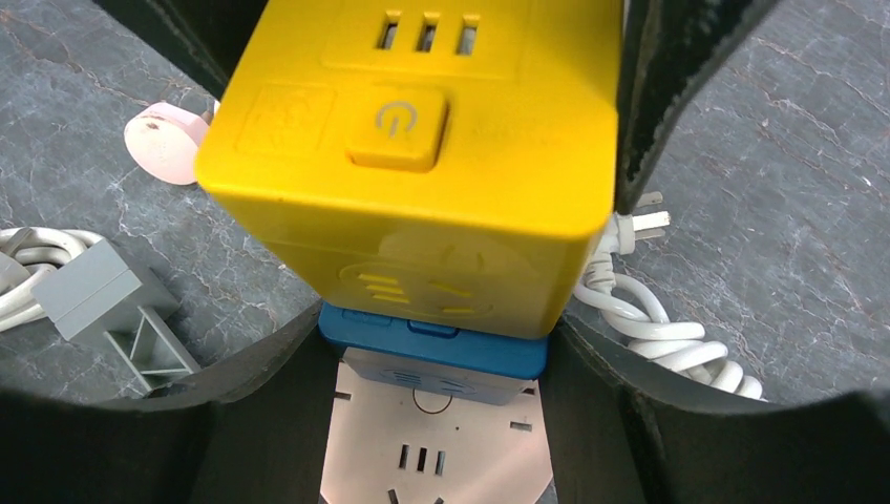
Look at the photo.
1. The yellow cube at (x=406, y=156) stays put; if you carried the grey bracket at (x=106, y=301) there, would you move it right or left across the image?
Right
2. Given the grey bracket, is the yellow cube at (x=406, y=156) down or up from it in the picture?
Up
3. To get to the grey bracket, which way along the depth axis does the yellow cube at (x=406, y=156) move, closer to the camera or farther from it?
Farther
